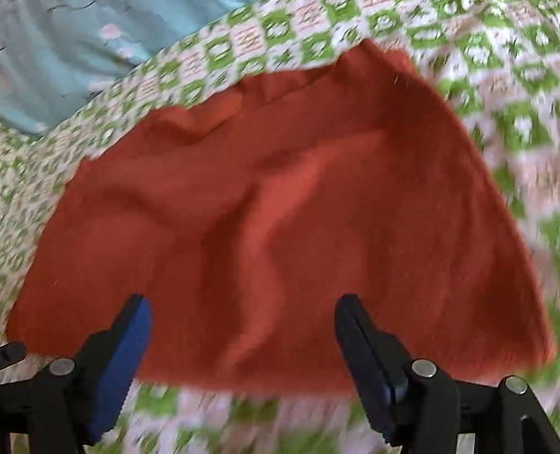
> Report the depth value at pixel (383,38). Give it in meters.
Roughly 0.295 m.
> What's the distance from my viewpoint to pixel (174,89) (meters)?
Roughly 0.398 m.
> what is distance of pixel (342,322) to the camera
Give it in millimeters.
Estimated at 105 mm.
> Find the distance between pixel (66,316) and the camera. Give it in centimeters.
That's 28.3 cm.
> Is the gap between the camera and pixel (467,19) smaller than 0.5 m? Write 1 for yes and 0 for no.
1
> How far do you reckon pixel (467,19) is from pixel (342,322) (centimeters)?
Roughly 32.3 cm in a straight line.
